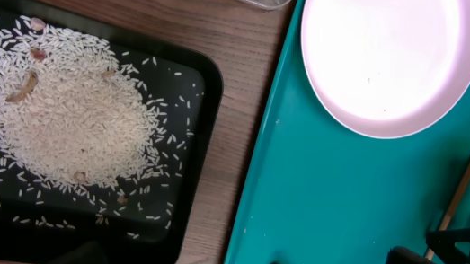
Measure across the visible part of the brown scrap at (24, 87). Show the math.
Real span ≈ 2.9 cm
Endpoints: (11, 102), (37, 74)
Span in the image = √((37 - 11)² + (102 - 74)²) = 38 px
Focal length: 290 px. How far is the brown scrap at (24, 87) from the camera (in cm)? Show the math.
Distance from the camera = focal length × real span / span in the image = 290 × 2.9 / 38 = 22.1 cm
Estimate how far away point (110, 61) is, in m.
0.23
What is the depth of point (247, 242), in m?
0.30
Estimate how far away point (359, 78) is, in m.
0.28
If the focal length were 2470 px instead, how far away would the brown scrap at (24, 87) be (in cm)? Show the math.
Distance from the camera = focal length × real span / span in the image = 2470 × 2.9 / 38 = 188.5 cm
